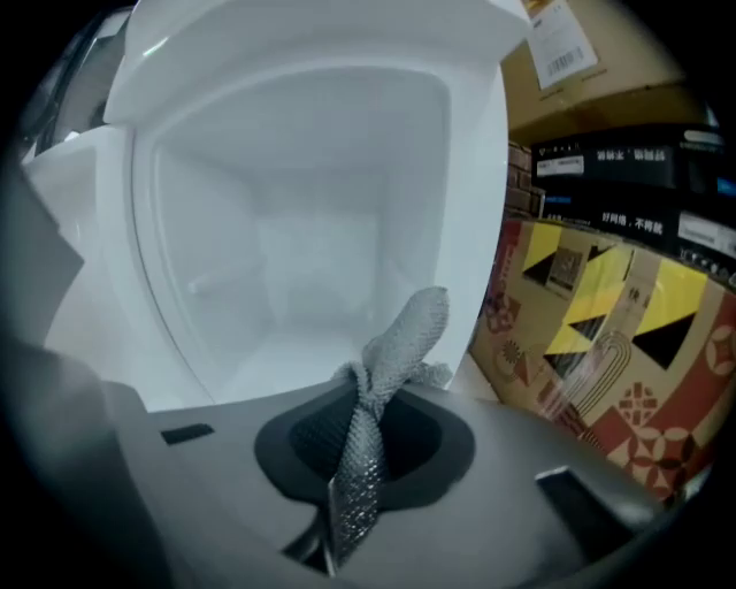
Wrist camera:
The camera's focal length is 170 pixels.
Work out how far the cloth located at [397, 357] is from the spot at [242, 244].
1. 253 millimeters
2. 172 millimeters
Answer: 1.
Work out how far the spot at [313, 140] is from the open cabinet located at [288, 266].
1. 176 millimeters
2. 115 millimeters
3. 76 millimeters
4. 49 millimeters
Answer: 1.
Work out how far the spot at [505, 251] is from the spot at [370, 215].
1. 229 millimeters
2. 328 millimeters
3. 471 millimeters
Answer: 1.
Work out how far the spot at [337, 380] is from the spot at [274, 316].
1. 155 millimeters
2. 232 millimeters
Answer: 2.
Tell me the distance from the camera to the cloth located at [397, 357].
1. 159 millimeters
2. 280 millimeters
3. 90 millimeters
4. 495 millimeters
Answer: 3.
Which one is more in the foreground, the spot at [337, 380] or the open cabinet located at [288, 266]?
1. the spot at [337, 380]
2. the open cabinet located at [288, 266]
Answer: 1.
